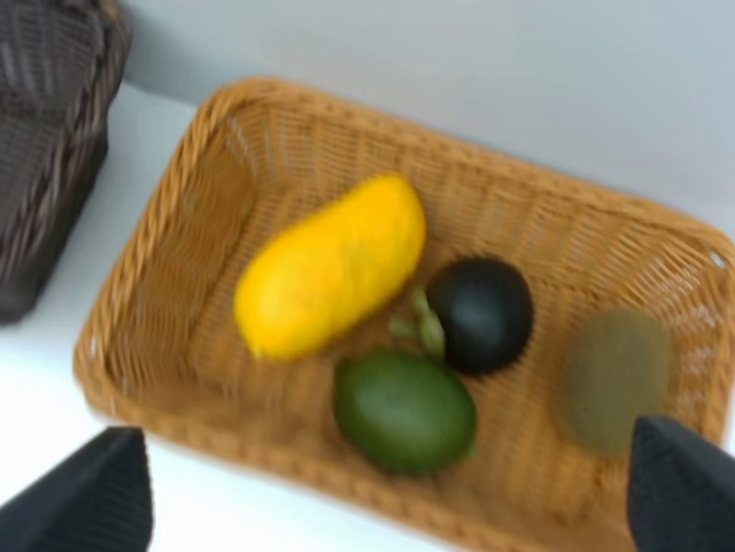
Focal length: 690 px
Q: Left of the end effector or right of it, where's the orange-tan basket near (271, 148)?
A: Left
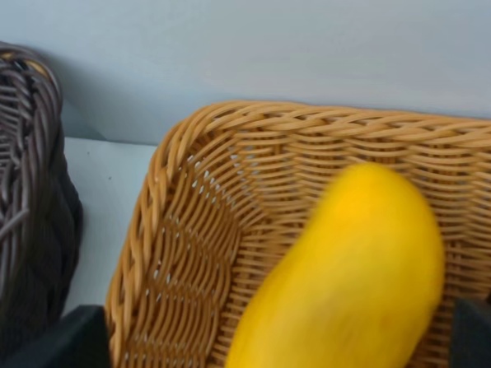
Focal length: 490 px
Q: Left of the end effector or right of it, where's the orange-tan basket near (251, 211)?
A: Left
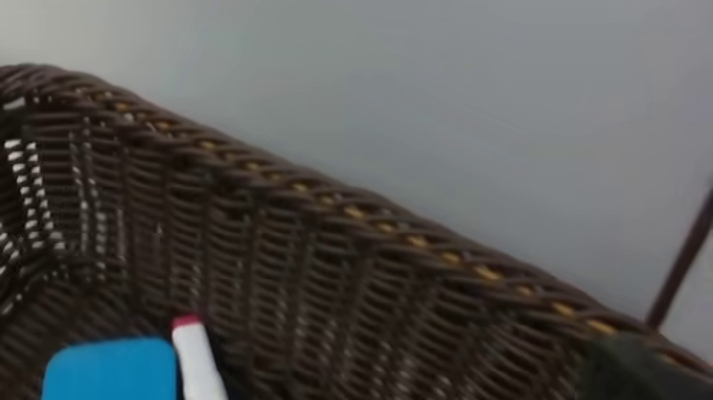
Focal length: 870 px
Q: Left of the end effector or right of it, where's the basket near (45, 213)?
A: Left
